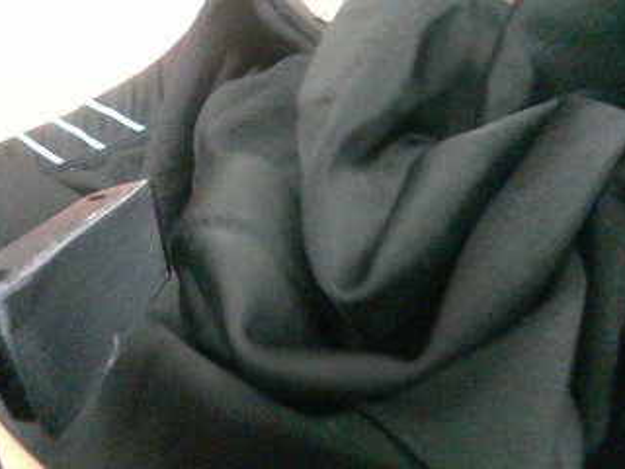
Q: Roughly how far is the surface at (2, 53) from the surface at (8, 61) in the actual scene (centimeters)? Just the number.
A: 0.4
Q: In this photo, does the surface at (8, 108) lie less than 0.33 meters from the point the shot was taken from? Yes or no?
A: Yes
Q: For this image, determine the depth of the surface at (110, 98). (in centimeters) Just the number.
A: 16.8
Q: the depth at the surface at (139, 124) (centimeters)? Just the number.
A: 16.6
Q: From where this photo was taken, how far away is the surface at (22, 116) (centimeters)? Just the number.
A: 16.9
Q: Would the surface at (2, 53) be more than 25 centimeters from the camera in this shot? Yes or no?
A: No
